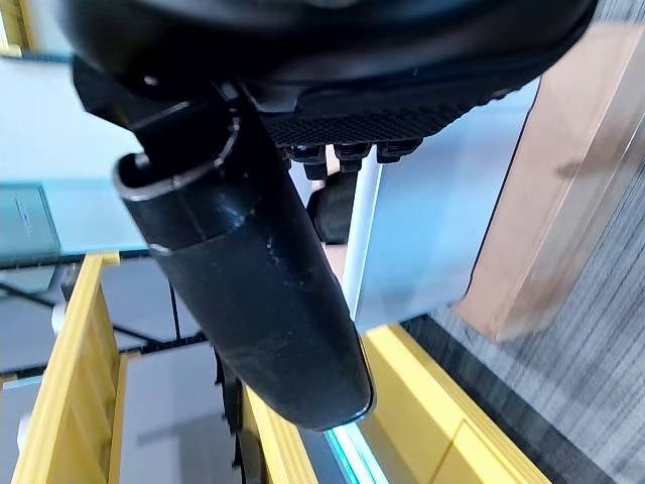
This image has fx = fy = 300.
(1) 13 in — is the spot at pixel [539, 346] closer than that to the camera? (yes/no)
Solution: no
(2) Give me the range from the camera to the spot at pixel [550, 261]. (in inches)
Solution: 20.9 in
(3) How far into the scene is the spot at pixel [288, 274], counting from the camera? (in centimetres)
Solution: 6.4 cm
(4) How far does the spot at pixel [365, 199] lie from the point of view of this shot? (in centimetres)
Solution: 41.8 cm
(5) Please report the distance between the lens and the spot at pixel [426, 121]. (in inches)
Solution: 2.7 in
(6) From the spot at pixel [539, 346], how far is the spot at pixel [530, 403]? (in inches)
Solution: 5.9 in
